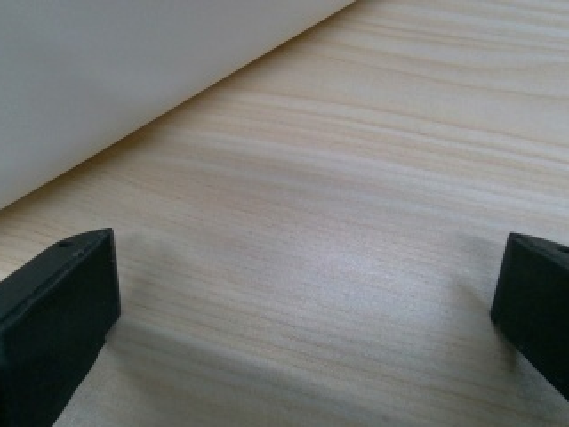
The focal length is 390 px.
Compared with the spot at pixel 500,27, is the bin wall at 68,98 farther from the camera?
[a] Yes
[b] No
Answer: b
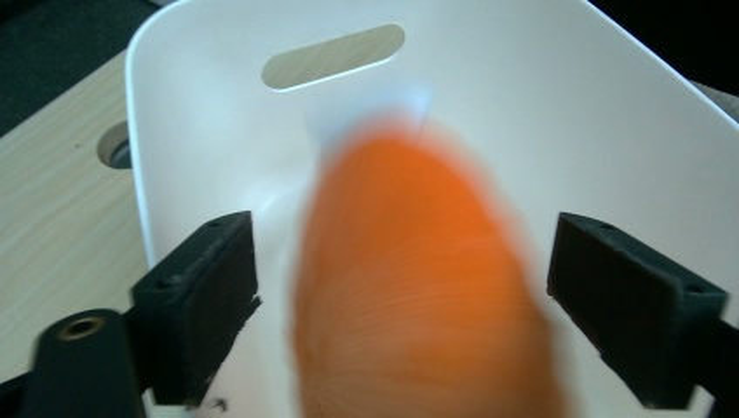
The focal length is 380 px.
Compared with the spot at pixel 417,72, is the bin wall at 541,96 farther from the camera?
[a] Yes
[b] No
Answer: b
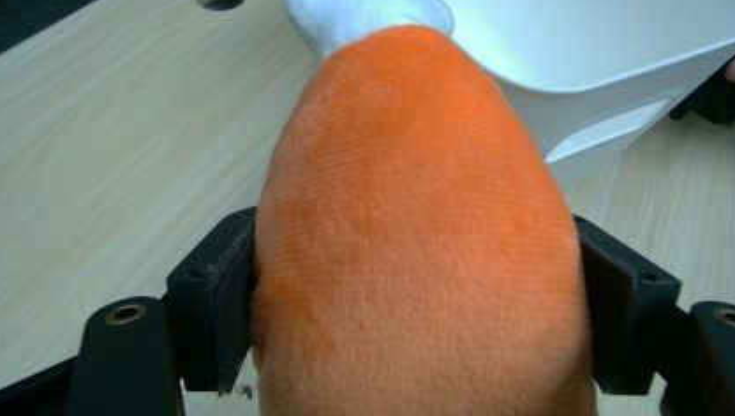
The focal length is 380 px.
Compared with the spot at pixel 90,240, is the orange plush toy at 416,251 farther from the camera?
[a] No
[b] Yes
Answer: a
